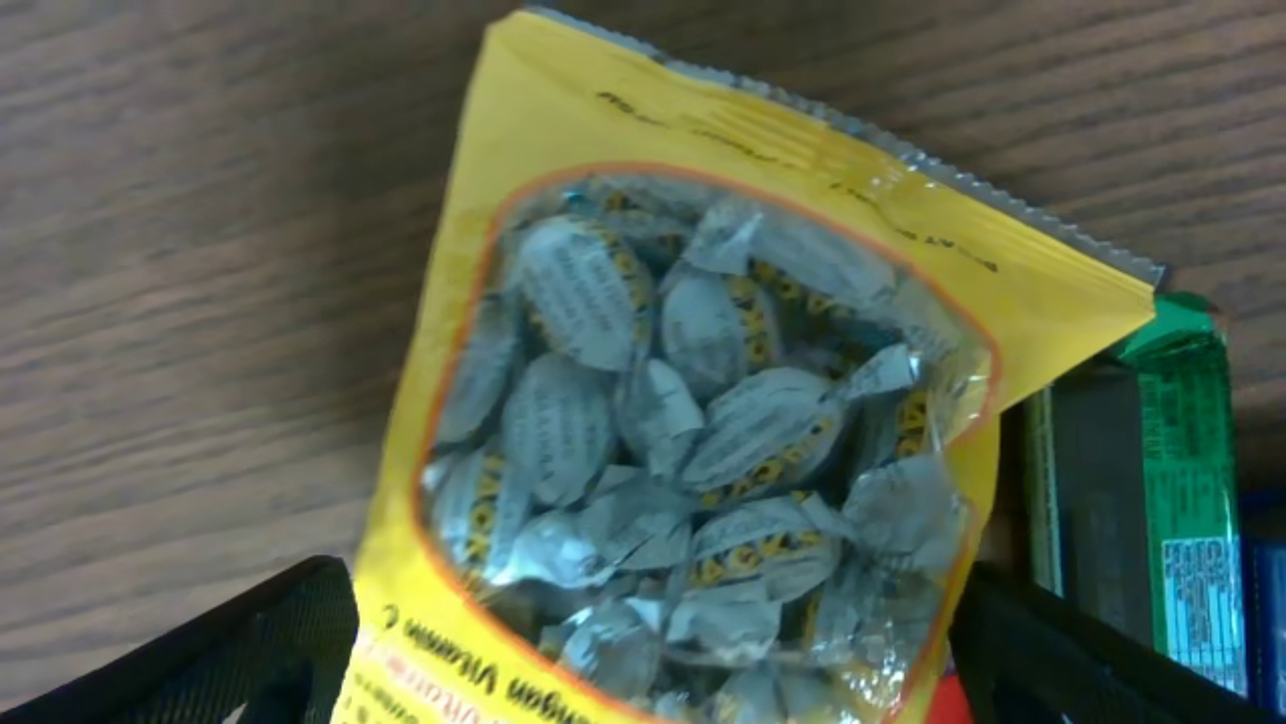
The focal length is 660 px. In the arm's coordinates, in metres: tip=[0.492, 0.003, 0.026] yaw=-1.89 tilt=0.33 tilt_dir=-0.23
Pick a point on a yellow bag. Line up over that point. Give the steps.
Yellow bag: pixel (702, 403)
Spot straight below the gripper: (641, 581)
Error right in the picture ≈ 0.009 m
Error up in the picture ≈ 0.027 m
Picture right, in the arm's axes = (cos(yaw), sin(yaw)) = (cos(-1.89), sin(-1.89)) = (-0.314, -0.949)
Picture up, in the arm's axes = (-sin(yaw), cos(yaw)) = (0.949, -0.314)
Move = error right × picture right + error up × picture up = 0.009 × (-0.314, -0.949) + 0.027 × (0.949, -0.314) = (0.023, -0.017) m
Goal = tip + move = (0.492, 0.003) + (0.023, -0.017) = (0.515, -0.014) m
Length of the move = √(0.023² + (-0.017)²) = 0.029 m
Lined up to begin with (within 0.02 m)? 0.029 ≥ 0.02, so no
